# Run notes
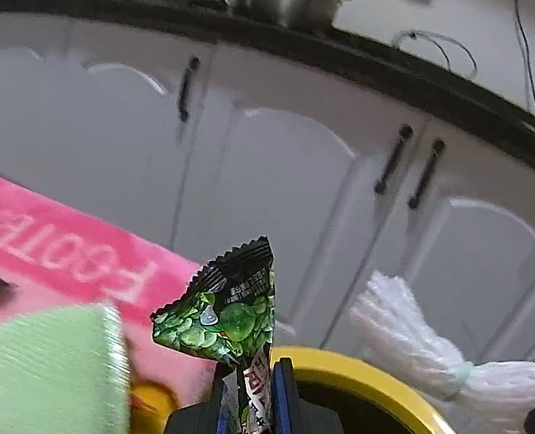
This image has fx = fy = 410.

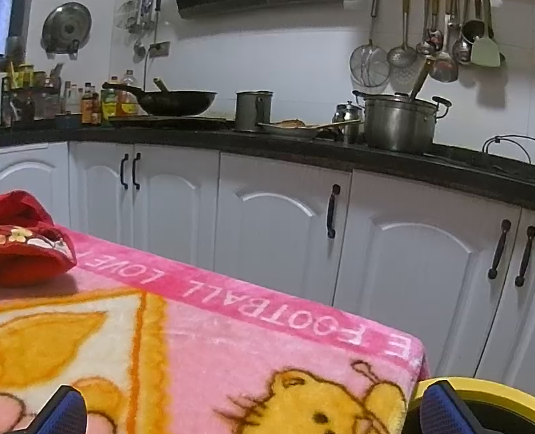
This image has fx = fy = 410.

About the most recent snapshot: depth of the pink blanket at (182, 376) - 329 mm
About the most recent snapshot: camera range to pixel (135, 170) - 1358 mm
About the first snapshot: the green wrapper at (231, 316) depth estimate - 114 mm
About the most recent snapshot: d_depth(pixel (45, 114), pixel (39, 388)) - 1555 mm
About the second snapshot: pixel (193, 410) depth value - 289 mm
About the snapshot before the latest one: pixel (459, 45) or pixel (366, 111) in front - pixel (366, 111)
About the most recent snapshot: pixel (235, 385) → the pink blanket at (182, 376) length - 48 mm
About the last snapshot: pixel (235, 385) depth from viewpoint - 328 mm
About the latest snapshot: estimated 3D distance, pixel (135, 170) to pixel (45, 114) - 903 mm
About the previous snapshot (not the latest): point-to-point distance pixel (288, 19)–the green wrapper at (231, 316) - 974 mm
